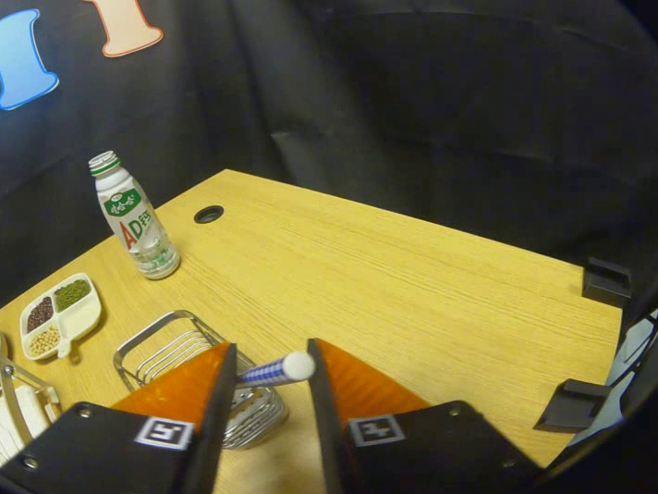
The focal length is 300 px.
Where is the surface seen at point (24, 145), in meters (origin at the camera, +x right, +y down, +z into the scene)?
(-0.624, -0.235, 0.348)

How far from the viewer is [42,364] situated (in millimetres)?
236

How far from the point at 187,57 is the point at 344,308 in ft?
2.615

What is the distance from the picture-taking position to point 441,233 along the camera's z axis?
377 millimetres

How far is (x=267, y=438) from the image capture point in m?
0.187

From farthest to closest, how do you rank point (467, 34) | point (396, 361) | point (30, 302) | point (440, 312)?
point (467, 34) > point (30, 302) > point (440, 312) > point (396, 361)

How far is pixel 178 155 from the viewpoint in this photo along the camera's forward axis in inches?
26.83

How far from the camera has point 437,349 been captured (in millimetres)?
244

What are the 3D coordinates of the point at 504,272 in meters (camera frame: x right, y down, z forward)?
(0.199, 0.035, 0.299)

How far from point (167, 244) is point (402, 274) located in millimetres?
306

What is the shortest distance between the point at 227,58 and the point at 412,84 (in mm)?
513

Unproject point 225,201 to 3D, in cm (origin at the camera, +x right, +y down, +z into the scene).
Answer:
(-19.9, -10.1, 55.6)

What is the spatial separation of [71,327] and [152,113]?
60.3cm

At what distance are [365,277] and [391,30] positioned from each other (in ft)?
1.955

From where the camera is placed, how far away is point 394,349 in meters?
0.254

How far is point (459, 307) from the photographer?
27.7 centimetres

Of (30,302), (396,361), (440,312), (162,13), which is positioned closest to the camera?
(396,361)

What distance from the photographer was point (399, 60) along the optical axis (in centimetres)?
53.4

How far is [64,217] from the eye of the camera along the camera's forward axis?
0.483 meters

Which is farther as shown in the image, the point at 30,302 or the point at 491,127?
the point at 491,127

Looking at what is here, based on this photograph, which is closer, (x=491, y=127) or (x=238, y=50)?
(x=491, y=127)

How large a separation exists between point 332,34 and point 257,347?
0.746 metres

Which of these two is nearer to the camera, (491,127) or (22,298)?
(22,298)
